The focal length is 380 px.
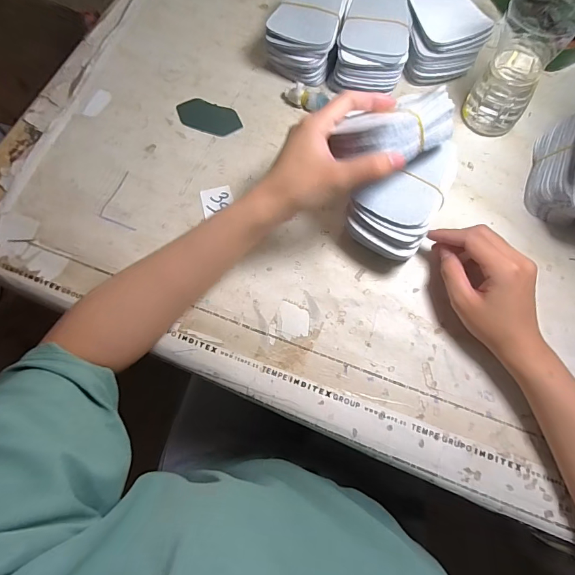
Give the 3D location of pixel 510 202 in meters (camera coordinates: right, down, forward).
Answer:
(0.236, -0.090, 0.383)

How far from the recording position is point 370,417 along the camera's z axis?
34.1 cm

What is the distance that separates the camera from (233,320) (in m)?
0.367

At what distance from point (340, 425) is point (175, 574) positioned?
17.9 cm

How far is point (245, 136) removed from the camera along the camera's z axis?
0.417 metres

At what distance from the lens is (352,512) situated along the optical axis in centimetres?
28.4

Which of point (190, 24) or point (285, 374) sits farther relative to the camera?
point (190, 24)

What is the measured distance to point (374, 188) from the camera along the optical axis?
0.325 m

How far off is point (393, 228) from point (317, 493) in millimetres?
220

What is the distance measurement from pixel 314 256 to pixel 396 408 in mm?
159

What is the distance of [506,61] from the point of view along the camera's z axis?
35.0 cm

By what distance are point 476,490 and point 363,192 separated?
268 millimetres

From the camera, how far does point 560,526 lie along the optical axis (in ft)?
1.016

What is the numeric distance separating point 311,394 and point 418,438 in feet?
0.324

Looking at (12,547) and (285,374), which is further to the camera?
(285,374)

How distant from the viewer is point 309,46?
0.382 meters

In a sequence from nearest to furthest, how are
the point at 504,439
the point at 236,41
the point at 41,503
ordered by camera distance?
the point at 41,503 < the point at 504,439 < the point at 236,41

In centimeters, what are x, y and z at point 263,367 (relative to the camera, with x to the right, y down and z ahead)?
(-2.1, 7.3, 35.9)

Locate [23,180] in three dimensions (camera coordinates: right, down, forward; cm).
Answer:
(-28.1, -11.7, 41.5)

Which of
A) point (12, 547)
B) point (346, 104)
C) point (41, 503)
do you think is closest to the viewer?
point (12, 547)

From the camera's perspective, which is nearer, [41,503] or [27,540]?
[27,540]

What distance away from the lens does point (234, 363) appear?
1.186 ft

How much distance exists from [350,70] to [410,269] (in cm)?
22.2
